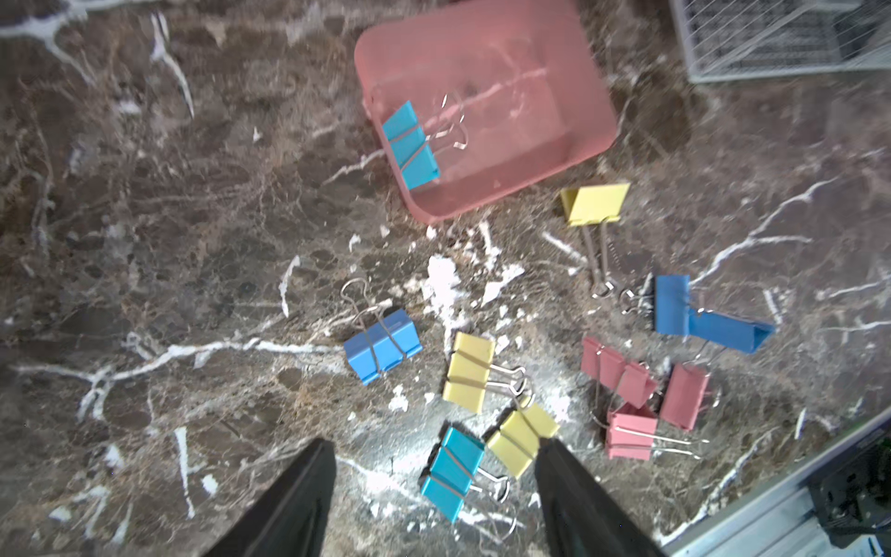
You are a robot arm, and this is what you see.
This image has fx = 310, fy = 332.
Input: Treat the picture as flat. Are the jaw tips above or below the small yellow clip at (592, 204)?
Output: below
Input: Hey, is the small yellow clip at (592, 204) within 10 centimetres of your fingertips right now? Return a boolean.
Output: false
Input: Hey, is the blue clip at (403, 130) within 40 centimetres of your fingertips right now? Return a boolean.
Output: true
